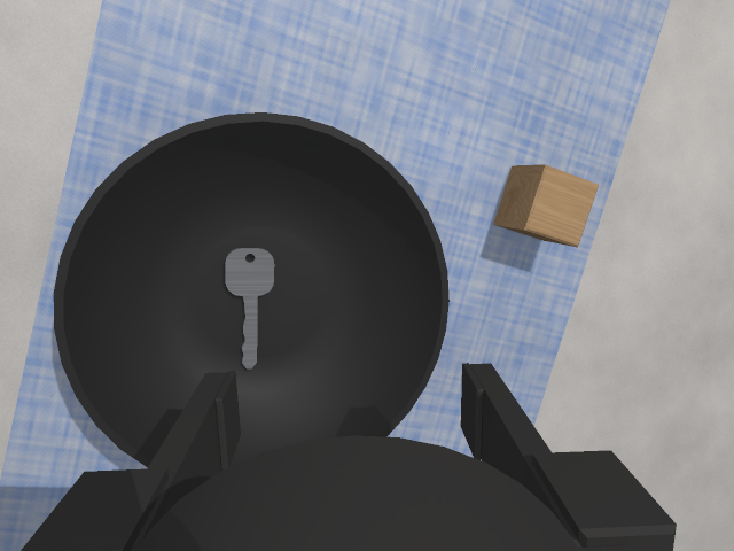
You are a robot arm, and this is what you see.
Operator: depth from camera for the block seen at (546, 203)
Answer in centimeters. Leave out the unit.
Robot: 23.4
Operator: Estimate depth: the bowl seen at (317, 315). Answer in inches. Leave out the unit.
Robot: 9.5
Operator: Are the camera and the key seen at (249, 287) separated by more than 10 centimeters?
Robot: Yep
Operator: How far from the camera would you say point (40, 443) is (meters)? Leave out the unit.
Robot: 0.222
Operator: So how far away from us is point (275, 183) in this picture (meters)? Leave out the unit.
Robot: 0.219
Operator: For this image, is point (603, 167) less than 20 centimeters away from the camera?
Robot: Nope
